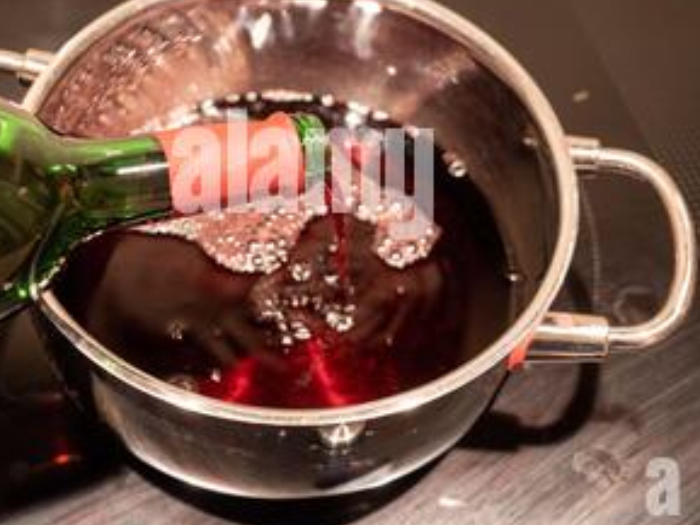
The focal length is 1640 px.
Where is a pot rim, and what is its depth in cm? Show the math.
Location: (400, 6)
Endpoints: (66, 44), (546, 306)
Size in pixels = sqrt((546 - 66)**2 + (306 - 44)**2) = 547 px
Actual size ~ 20.9 cm
Distance = focal length * actual size / size in pixels = 1640 * 20.9 / 547 = 62.7 cm
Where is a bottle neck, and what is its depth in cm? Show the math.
Location: (117, 180)
Endpoints: (66, 175), (168, 182)
Size in pixels = sqrt((168 - 66)**2 + (182 - 175)**2) = 102 px
Actual size ~ 3.4 cm
Distance = focal length * actual size / size in pixels = 1640 * 3.4 / 102 = 54.7 cm
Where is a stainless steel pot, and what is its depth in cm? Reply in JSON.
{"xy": [379, 76], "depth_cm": 67.6}
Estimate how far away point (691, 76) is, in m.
0.748
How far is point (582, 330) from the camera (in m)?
0.557
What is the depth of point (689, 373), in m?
0.636
